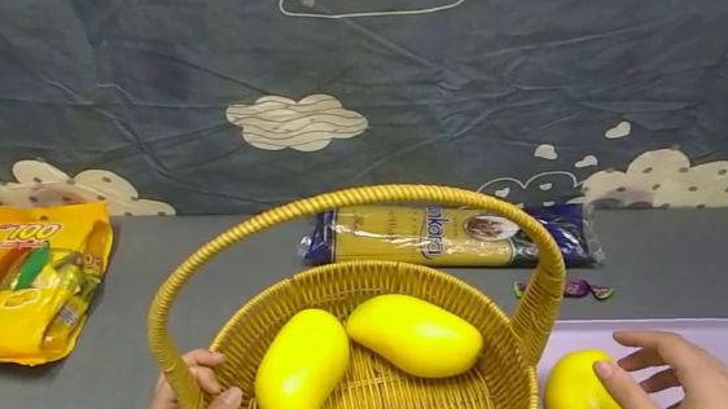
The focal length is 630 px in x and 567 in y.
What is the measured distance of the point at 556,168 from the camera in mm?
632

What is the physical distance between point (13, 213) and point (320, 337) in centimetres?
36.9

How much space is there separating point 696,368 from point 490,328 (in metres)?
0.17

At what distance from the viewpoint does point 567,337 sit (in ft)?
1.81

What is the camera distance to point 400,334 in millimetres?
505

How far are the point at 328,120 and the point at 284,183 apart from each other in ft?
0.34

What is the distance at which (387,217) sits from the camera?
2.105 ft

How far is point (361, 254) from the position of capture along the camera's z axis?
623 mm

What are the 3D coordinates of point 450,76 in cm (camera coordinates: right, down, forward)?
(7.4, -11.9, 54.7)

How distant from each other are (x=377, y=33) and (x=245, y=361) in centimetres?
31.2

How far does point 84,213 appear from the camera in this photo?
0.66m

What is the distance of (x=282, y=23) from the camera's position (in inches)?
20.18

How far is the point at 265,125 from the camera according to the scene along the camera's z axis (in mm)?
594

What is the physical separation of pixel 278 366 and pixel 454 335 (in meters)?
0.14

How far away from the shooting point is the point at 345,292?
0.55 metres

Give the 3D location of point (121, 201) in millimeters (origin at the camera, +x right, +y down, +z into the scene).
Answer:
(-260, -2, 688)

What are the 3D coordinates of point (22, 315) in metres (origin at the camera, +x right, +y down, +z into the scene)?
(-0.298, 0.109, 0.547)
